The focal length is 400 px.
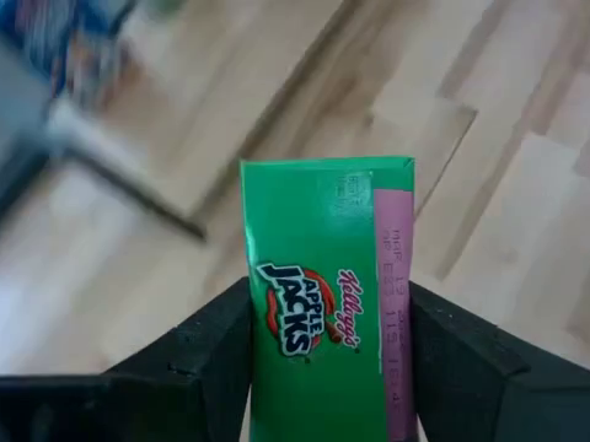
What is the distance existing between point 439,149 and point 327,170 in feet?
1.008

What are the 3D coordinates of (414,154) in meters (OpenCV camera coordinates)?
(0.108, -0.060, 0.361)

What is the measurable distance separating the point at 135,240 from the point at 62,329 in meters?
0.103

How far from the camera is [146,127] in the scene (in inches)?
14.17

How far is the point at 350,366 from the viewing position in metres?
0.084

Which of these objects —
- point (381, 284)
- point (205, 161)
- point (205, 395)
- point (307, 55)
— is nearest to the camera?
point (205, 395)

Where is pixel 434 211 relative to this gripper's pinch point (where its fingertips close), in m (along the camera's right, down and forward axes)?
(0.110, -0.028, 0.231)

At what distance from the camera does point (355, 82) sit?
395 mm

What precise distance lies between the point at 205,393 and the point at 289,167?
0.046 meters

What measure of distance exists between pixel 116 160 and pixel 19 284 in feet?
0.524

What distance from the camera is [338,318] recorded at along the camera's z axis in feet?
0.278

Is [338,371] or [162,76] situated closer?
[338,371]

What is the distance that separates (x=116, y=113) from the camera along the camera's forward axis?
0.370m

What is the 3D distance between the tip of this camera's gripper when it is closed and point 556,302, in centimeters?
27.5

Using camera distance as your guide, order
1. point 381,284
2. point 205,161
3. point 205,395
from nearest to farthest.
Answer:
point 205,395, point 381,284, point 205,161

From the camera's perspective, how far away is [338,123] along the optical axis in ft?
1.258

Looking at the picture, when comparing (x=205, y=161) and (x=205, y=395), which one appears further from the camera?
(x=205, y=161)

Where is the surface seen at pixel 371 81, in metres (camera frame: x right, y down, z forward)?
(0.075, -0.137, 0.393)

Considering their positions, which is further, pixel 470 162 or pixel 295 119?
pixel 295 119

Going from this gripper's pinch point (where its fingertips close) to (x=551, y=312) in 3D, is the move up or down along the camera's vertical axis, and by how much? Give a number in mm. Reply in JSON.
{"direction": "down", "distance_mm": 49}

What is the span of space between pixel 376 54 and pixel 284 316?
1.243 feet

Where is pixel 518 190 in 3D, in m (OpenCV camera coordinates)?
(0.188, -0.025, 0.337)

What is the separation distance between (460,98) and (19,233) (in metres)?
0.453

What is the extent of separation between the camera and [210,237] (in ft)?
1.191

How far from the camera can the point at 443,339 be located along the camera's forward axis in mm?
76

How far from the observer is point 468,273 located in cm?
32.0

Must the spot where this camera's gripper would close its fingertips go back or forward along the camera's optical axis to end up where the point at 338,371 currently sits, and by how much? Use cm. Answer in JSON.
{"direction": "back", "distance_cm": 2.5}
